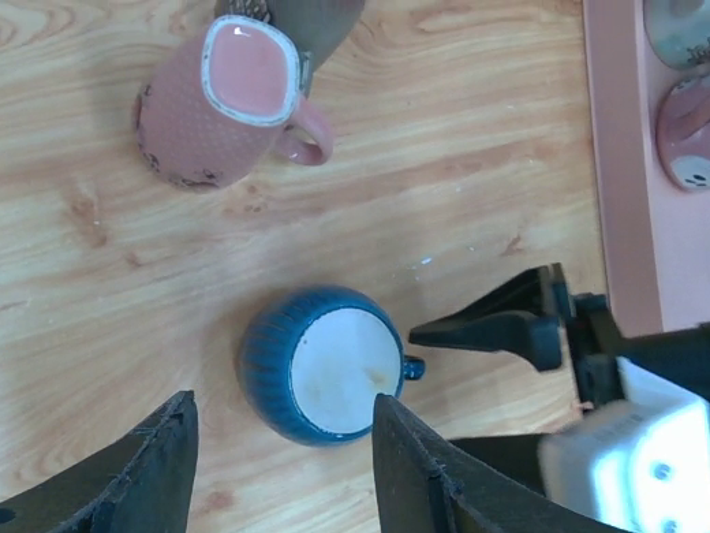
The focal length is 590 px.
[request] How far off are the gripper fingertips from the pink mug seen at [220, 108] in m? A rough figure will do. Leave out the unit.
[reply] 0.14
